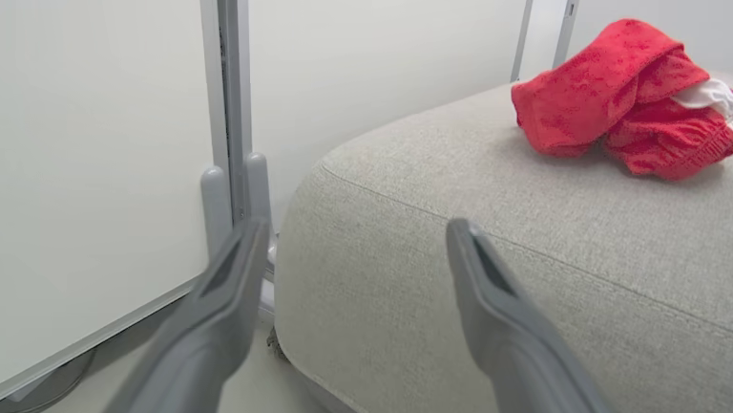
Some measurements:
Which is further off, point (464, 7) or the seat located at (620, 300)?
point (464, 7)

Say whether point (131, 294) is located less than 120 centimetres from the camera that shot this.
yes

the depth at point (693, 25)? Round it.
105 centimetres

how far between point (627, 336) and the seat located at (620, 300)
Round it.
2 centimetres

